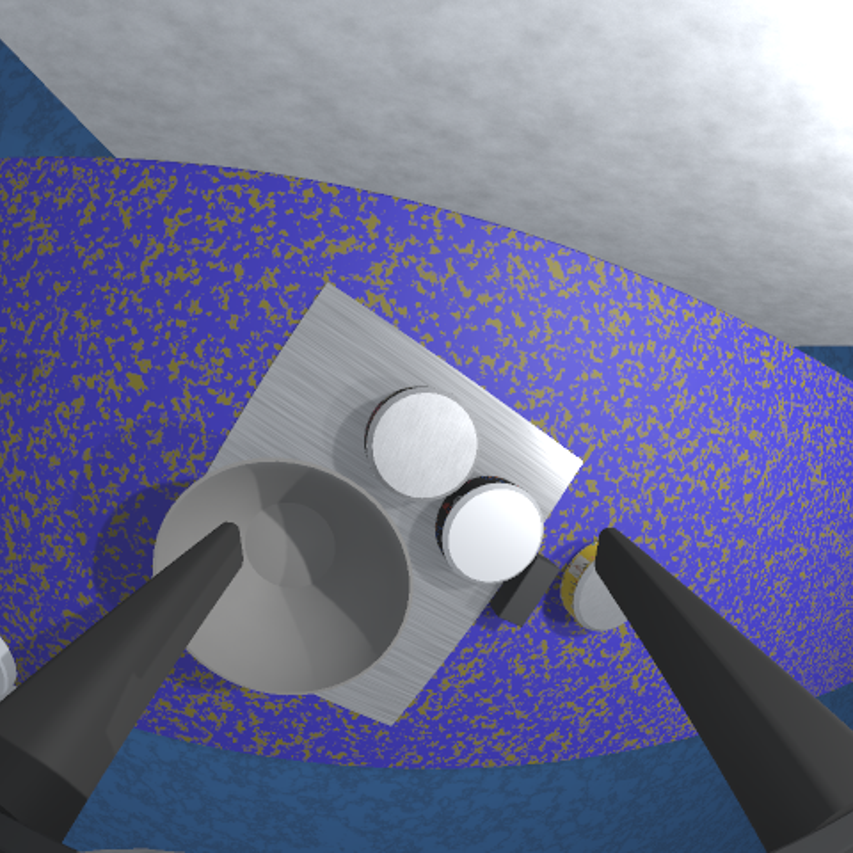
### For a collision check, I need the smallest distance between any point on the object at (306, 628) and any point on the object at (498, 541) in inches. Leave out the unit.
1.9

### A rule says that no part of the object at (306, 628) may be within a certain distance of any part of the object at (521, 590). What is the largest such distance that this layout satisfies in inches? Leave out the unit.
4.2

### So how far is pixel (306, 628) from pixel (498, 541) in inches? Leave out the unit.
6.6

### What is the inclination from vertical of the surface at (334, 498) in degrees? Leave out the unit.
34

